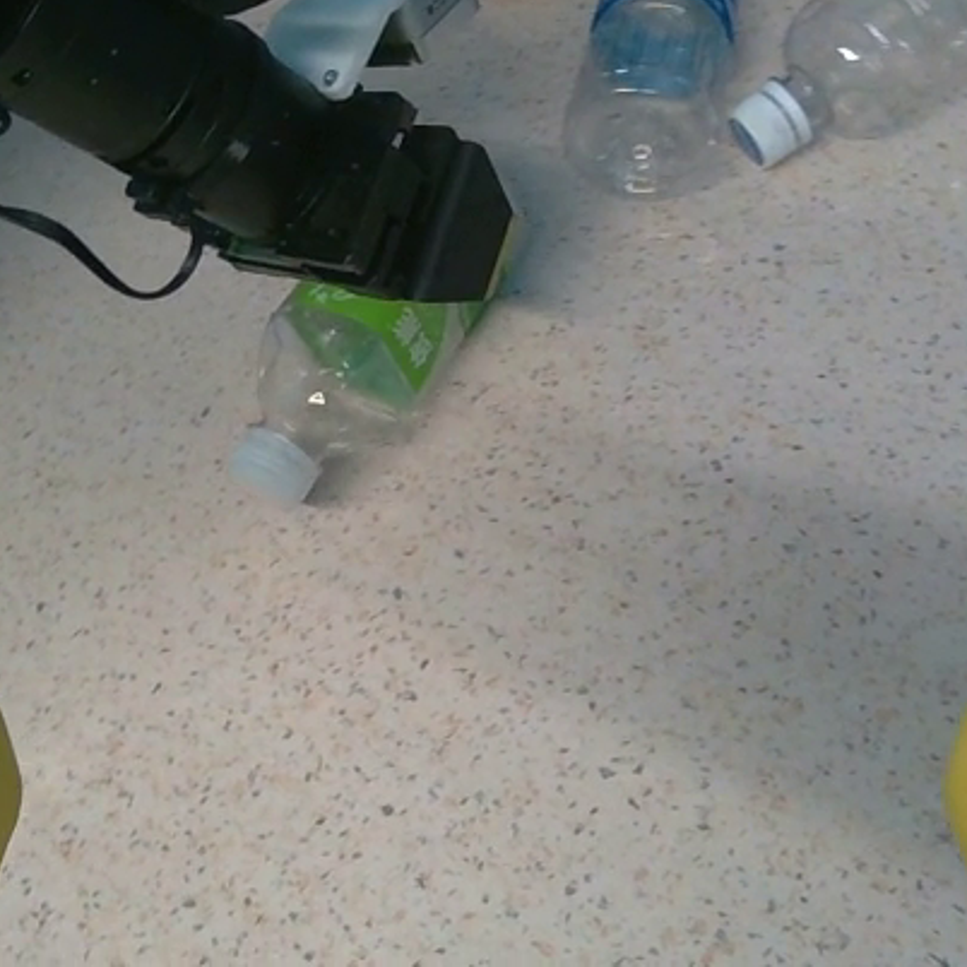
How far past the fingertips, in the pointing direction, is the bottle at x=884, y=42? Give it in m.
Estimated 0.331 m.
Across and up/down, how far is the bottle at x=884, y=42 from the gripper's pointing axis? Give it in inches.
Move the gripper 6.5 in right and 1.4 in up.
